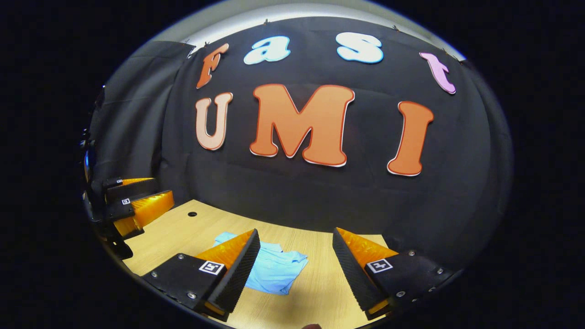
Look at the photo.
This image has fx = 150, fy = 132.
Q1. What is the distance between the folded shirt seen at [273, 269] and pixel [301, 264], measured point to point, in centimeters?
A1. 9.5 cm.

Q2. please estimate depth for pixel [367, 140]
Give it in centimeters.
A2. 44.1 cm.

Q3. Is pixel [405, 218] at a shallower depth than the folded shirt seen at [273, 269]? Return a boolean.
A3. False

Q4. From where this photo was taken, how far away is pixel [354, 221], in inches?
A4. 21.2 in.

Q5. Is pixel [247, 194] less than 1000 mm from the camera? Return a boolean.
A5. True

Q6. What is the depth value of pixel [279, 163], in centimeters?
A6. 53.9 cm.

